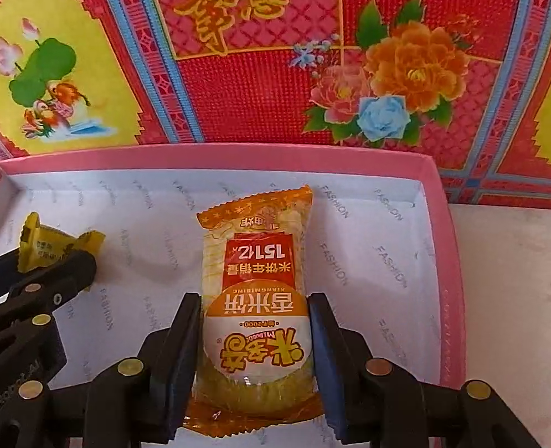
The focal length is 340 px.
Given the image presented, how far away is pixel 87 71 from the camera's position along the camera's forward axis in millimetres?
124

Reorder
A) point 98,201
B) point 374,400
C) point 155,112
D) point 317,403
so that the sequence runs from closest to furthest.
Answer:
1. point 374,400
2. point 317,403
3. point 155,112
4. point 98,201

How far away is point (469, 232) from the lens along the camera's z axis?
153 millimetres

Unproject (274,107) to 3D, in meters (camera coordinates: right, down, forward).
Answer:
(0.000, -0.049, 0.136)

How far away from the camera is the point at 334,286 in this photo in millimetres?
144

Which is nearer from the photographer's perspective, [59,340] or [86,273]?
[59,340]

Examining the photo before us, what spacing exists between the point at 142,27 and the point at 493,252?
18.7 centimetres

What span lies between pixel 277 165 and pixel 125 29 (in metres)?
0.09

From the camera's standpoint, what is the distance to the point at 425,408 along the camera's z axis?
0.223 ft

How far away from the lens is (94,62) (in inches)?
4.71

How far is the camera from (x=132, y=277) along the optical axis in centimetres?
15.6

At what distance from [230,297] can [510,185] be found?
6.13 inches

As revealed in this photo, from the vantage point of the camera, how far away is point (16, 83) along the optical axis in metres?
0.13

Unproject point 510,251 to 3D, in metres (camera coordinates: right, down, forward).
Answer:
(0.120, 0.015, 0.143)

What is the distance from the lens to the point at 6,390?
0.215ft

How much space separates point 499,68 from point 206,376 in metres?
0.15

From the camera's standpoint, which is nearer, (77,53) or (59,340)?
(59,340)

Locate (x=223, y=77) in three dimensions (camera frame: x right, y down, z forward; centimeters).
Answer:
(-2.0, -5.8, 12.6)

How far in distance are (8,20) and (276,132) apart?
0.457 ft

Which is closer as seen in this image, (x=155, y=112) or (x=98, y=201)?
(x=155, y=112)

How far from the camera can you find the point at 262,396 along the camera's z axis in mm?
96

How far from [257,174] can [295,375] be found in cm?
9.9

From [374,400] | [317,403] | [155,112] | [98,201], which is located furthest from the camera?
[98,201]
